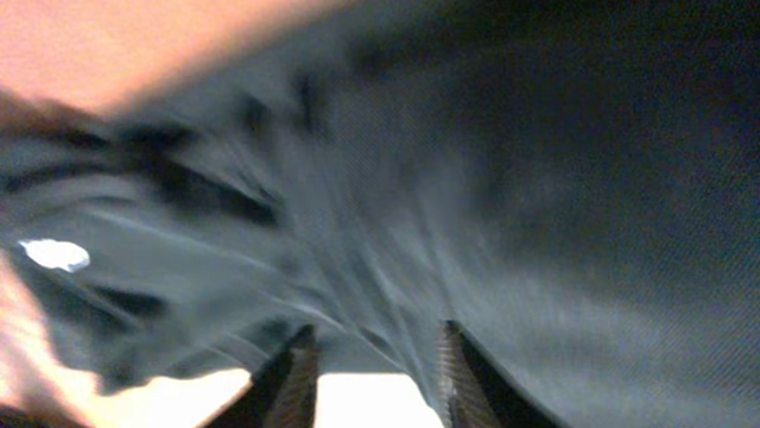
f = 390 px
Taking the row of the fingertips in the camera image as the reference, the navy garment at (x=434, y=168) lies above it.
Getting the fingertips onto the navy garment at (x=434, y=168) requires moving 22mm right, 25mm up and 70mm forward.
